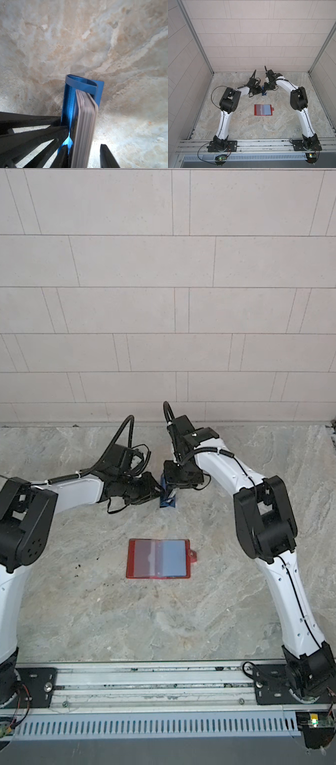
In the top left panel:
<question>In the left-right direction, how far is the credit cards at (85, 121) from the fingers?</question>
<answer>2 mm to the right</answer>
